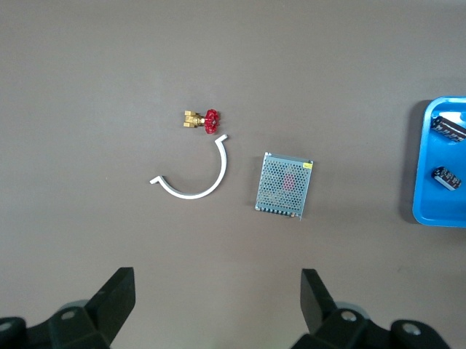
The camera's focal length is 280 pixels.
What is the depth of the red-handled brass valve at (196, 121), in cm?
61.1
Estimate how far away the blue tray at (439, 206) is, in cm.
57.5
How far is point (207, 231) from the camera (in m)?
0.66
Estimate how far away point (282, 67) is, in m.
0.59
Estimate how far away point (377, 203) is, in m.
0.62
